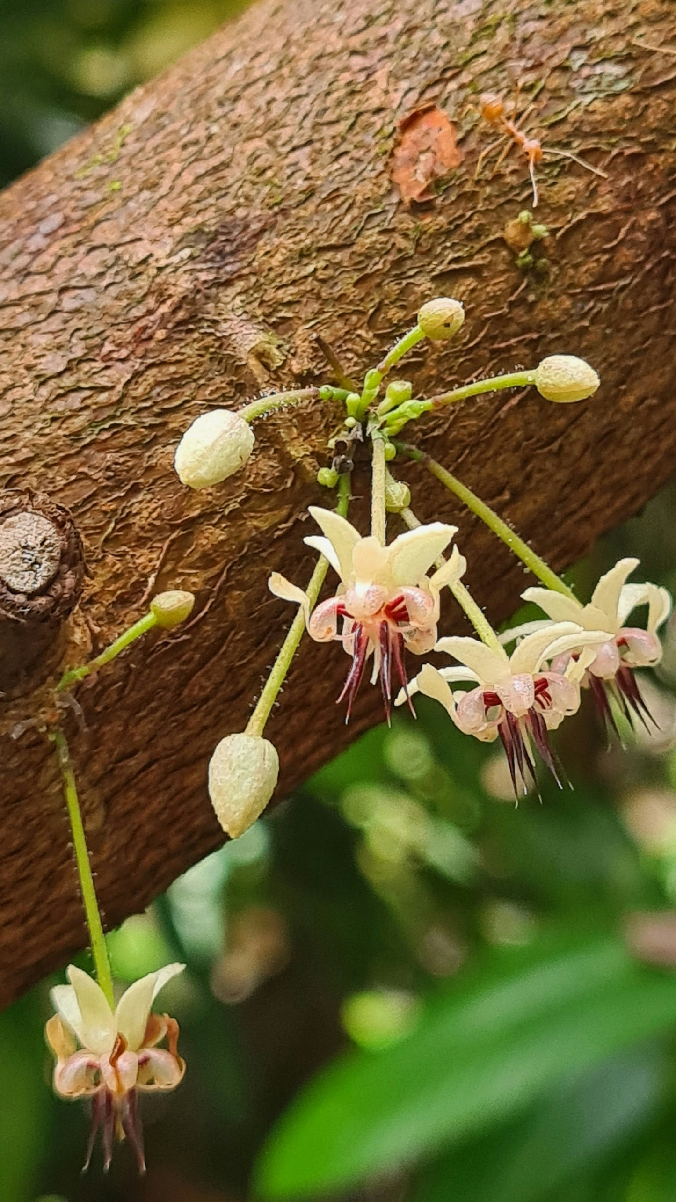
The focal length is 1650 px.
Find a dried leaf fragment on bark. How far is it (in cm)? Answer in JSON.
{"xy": [424, 153], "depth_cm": 12.4}
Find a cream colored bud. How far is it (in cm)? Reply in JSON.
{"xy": [242, 780], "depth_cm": 10.2}
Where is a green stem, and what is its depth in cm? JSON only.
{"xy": [83, 868], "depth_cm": 10.7}
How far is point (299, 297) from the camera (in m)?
0.121
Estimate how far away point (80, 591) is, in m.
0.114
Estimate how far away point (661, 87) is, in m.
0.125
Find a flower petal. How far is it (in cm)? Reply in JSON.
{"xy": [141, 1004], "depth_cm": 10.5}
